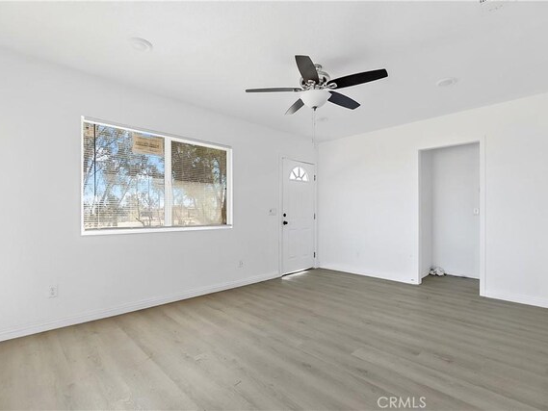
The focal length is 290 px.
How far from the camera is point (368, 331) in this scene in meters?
2.74

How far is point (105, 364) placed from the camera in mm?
2279

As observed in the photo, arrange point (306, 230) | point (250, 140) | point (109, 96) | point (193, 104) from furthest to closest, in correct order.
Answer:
point (306, 230) > point (250, 140) > point (193, 104) > point (109, 96)

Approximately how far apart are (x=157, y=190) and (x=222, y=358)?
2293mm

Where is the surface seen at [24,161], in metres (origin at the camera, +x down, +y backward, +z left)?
(-0.42, -2.81, 2.35)

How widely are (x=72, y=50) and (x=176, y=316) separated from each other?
2813 mm

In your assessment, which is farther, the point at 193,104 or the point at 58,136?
the point at 193,104

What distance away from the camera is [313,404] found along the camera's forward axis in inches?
68.9

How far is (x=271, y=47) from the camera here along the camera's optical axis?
2507 mm

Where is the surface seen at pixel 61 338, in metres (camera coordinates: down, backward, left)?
(1.23, -2.73, 1.96)

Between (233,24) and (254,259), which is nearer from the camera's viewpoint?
(233,24)

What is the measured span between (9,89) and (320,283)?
4356 mm

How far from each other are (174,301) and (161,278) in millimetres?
360

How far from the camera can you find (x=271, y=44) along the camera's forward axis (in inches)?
97.1

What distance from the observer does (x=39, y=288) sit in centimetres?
287

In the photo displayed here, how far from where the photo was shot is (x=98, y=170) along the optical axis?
329 cm

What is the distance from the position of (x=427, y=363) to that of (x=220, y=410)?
1561 mm

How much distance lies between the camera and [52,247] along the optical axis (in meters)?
2.94

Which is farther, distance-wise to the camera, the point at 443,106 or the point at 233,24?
the point at 443,106

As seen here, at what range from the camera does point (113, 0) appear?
6.66 feet

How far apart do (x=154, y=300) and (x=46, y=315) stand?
1027 millimetres

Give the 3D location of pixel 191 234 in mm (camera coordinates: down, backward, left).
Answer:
(397, -3968, 1127)

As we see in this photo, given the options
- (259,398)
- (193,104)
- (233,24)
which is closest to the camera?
(259,398)
